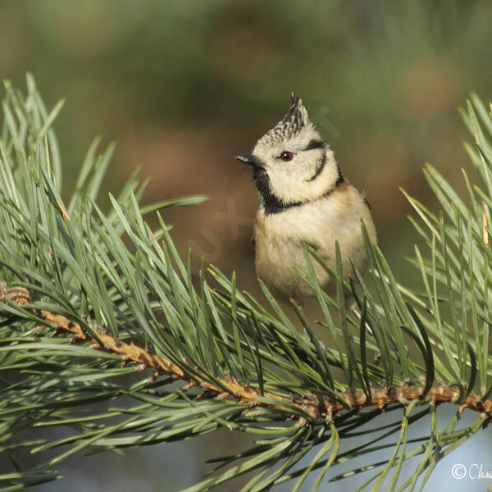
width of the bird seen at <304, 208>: 4.4 cm
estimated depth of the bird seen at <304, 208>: 45.5 cm
